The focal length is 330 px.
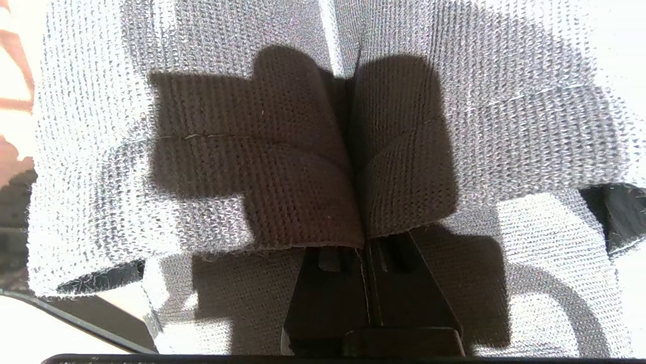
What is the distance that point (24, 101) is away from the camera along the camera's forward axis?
411 mm

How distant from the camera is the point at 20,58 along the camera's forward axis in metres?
0.389

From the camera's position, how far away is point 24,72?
1.299 feet
